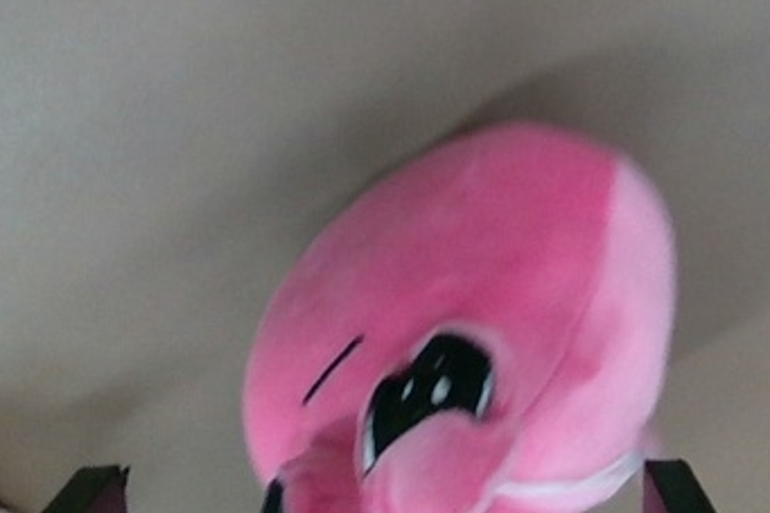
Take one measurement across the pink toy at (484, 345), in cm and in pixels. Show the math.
True size ≈ 17.2 cm
Edge pixels: (267, 495), (667, 220)
Size in the image = √((667 - 267)² + (495 - 220)²) = 485 px
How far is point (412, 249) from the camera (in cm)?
28.7
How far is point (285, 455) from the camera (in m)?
0.281
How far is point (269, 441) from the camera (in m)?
0.290
